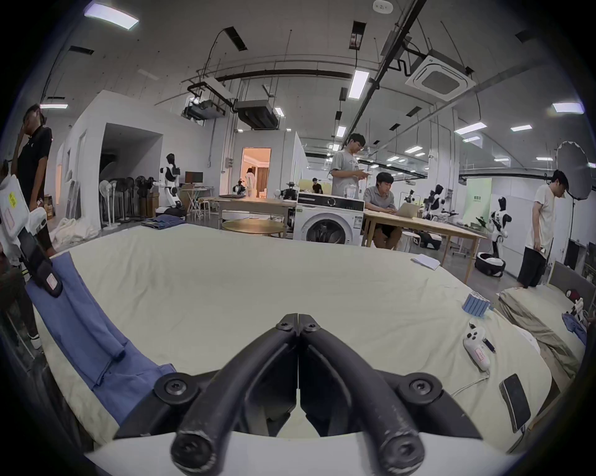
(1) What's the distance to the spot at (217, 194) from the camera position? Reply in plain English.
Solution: 5.68 meters, roughly.
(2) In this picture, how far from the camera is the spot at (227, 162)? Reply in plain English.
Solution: Somewhere near 5.71 meters.
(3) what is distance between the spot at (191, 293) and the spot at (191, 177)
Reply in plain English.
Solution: Around 5.55 meters.
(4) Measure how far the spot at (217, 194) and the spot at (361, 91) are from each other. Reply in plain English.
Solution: ~5.38 meters
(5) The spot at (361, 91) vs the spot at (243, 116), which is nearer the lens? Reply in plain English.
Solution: The nearer one is the spot at (361, 91).
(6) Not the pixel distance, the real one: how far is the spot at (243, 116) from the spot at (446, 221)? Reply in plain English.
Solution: About 6.42 meters apart.
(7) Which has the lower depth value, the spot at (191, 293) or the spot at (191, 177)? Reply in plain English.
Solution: Looks like the spot at (191, 293).
